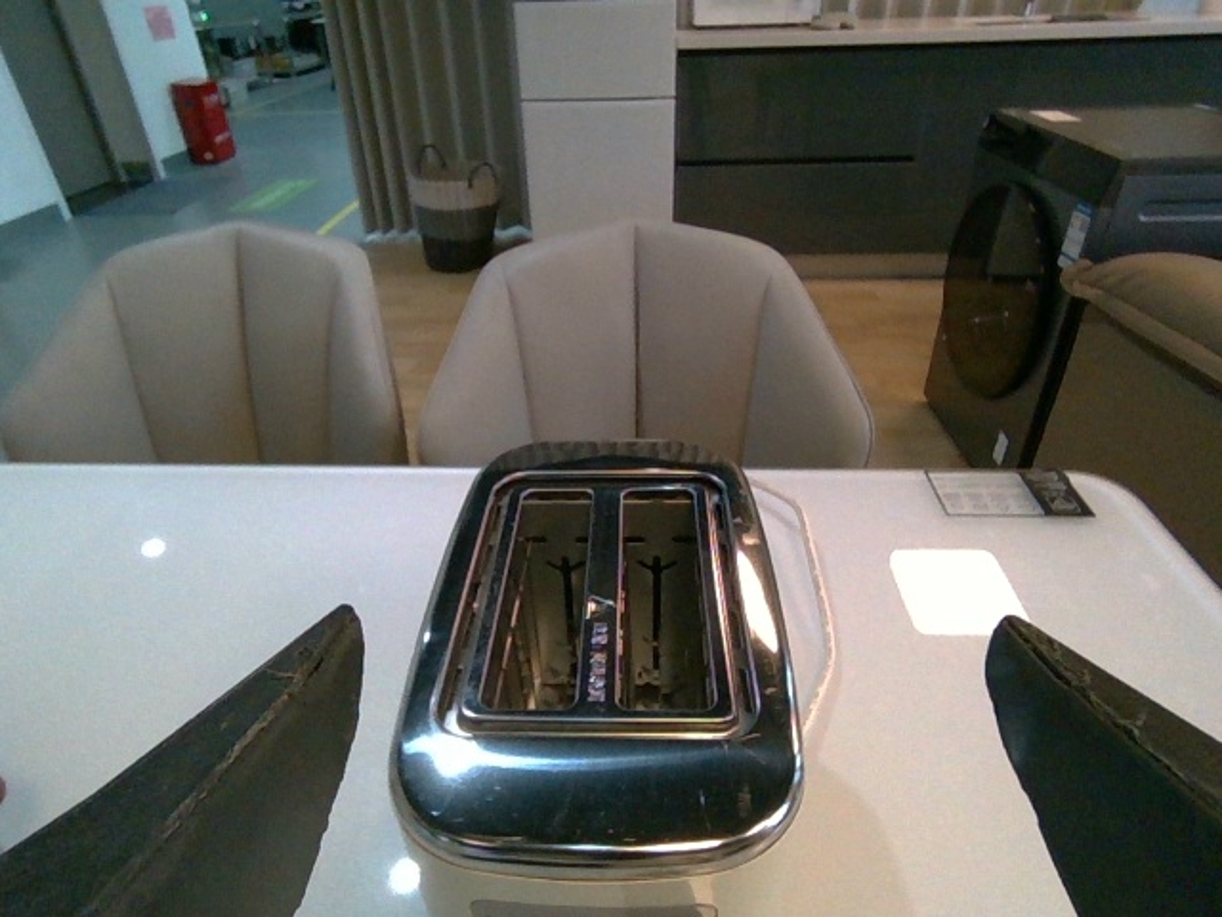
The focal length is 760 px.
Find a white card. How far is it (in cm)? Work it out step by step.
Location: (955, 591)
Endpoints: (900, 593), (1014, 593)
Size in the image = 1014 - 900 = 114 px
Physical size ≈ 9.5 cm
Distance = focal length · physical size / size in the image = 760 · 9.5 / 114 = 63.3 cm
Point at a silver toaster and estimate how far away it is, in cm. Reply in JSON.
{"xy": [602, 652], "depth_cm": 30.9}
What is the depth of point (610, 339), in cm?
90.2
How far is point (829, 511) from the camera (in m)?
0.717
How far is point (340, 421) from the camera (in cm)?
92.5
